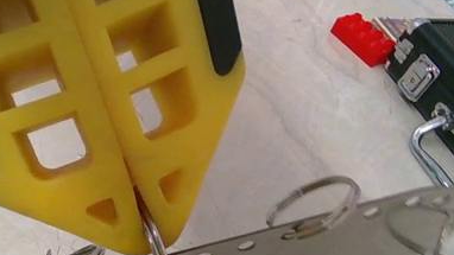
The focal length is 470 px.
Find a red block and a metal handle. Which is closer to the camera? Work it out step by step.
Red block: pixel (367, 43), depth: about 48.4 cm
Metal handle: pixel (445, 120), depth: about 40.1 cm
Depths: 40.1 < 48.4
Closer to the camera: metal handle
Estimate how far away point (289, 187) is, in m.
0.35
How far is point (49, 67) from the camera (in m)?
0.07
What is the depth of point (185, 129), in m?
0.08
